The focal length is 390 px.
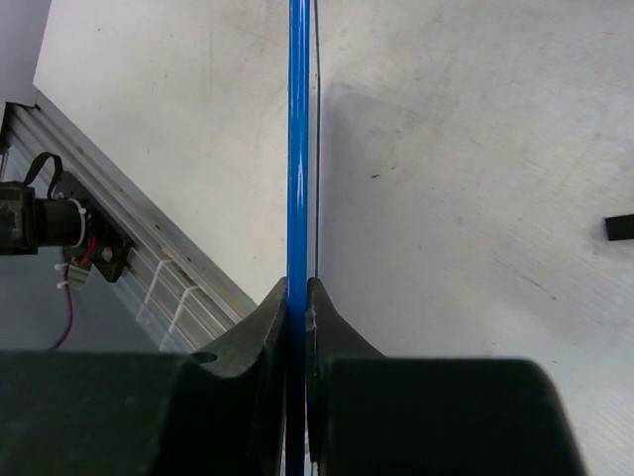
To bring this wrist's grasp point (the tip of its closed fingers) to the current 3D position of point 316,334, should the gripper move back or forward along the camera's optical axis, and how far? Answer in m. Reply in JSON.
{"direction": "back", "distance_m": 0.060}

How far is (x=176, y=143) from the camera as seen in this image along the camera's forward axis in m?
0.432

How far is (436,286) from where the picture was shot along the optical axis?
27.6 centimetres

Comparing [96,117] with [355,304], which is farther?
[96,117]

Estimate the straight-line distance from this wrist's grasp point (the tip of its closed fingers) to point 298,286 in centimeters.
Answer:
3.9

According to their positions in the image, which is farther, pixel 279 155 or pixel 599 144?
pixel 279 155

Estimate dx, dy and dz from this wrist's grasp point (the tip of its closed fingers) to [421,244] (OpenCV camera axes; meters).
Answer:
(0.082, -0.016, 0.133)

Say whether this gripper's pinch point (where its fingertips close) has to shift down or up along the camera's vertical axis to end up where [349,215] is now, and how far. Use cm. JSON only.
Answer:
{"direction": "up", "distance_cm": 3.9}

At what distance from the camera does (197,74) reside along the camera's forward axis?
411 millimetres

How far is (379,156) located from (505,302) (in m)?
0.138

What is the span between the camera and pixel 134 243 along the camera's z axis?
0.488 m

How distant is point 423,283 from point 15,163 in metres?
0.744

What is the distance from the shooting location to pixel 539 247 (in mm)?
241

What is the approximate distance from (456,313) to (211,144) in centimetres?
28.7

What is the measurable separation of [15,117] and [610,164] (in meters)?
0.848

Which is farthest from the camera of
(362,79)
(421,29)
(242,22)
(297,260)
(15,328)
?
(15,328)

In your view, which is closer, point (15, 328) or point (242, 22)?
point (242, 22)

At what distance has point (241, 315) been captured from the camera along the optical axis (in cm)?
38.6

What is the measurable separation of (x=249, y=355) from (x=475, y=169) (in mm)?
230

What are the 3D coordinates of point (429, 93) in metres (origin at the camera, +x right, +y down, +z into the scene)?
(0.080, -0.107, 0.277)

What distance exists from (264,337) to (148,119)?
17.60 inches

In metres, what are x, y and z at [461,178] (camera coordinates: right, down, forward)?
(0.099, -0.045, 0.266)

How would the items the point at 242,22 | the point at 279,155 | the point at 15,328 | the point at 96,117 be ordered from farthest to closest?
the point at 15,328 → the point at 96,117 → the point at 242,22 → the point at 279,155

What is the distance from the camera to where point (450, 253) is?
0.271 m

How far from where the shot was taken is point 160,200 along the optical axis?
44.9cm

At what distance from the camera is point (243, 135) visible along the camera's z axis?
376 millimetres

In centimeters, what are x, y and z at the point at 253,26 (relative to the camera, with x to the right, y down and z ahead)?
(-6.1, -20.7, 36.7)
